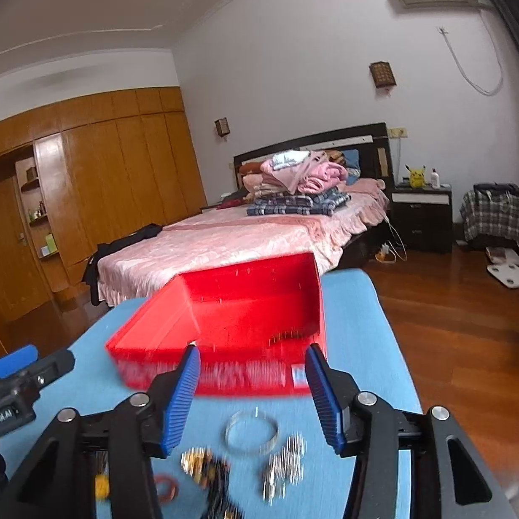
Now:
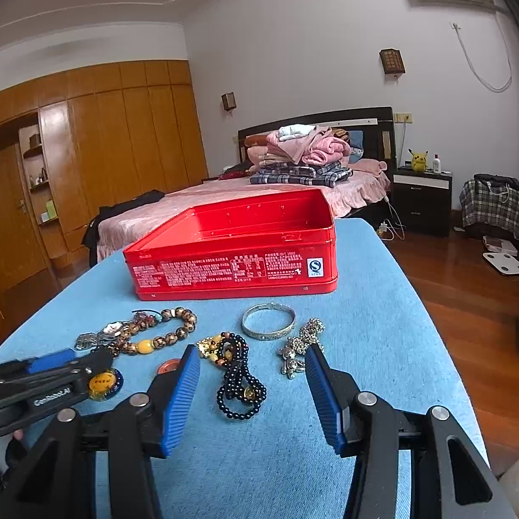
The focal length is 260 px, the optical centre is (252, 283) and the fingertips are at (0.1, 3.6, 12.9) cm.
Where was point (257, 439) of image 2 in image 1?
out of view
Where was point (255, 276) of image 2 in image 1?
[238, 382]
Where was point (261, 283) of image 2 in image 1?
[245, 386]
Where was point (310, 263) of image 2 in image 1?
[294, 369]
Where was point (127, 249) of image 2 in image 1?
[109, 343]
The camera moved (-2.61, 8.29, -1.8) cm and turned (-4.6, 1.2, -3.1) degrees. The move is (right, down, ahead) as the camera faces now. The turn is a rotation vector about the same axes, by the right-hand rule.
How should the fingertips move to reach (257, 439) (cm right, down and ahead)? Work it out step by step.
Same point in image 1: out of view, so can't triangulate
Estimated depth ≈ 13.1 cm
Right of the camera ≈ 0.3 cm
Down from the camera ≈ 9.1 cm
Offset = (right, down, depth) - fingertips = (0.3, 9.1, 13.1) - (0.1, 3.6, 12.9) = (0.2, 5.5, 0.2) cm
Between the fingers? no
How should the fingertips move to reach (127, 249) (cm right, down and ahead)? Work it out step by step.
Same point in image 1: (109, 343)
Lens distortion: too large to triangulate
Estimated depth ≈ 29.9 cm
Right of the camera ≈ -15.7 cm
Down from the camera ≈ -4.3 cm
Offset = (right, down, depth) - fingertips = (-15.7, -4.3, 29.9) - (0.1, 3.6, 12.9) = (-15.8, -7.9, 17.0) cm
Between the fingers? no
